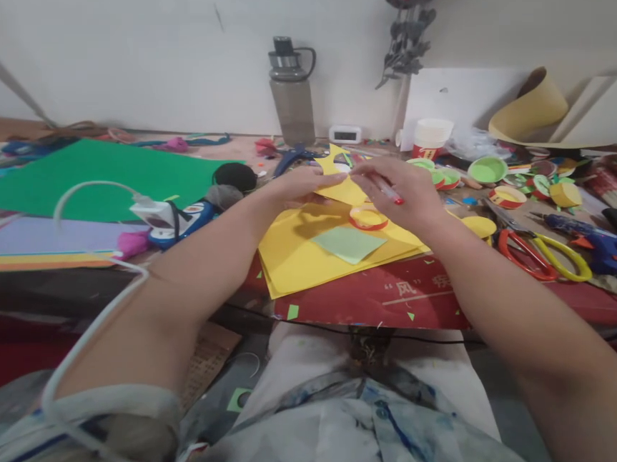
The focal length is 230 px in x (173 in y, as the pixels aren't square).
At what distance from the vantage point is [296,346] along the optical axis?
0.460 metres

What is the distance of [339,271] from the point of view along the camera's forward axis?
0.923ft

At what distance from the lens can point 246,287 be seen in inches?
14.88

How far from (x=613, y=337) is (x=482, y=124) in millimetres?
529

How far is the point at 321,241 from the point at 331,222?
2.06 inches

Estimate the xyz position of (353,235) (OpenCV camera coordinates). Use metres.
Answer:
(0.069, 0.008, 0.330)

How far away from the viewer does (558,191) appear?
1.084ft

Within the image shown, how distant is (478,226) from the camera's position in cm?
30.5

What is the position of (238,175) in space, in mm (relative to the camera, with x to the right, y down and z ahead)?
(-125, -136, 446)

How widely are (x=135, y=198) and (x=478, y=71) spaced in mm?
670

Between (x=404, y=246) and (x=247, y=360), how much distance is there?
965mm

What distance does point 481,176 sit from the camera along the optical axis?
39.2cm

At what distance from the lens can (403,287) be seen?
0.258 m

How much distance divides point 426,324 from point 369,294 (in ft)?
0.254

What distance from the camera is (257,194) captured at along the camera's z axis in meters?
0.299

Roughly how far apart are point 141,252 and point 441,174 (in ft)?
1.707

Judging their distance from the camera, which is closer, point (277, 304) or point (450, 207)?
point (277, 304)

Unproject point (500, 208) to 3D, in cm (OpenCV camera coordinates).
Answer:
(32.6, -5.0, 33.2)

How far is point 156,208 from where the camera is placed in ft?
1.026
